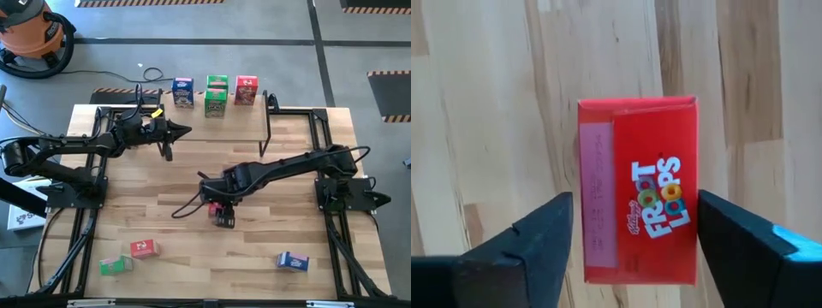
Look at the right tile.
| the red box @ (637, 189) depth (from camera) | 0.10 m |
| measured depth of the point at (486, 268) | 0.04 m |
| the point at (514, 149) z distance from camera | 0.23 m |
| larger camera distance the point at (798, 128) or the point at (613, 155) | The point at (798, 128) |
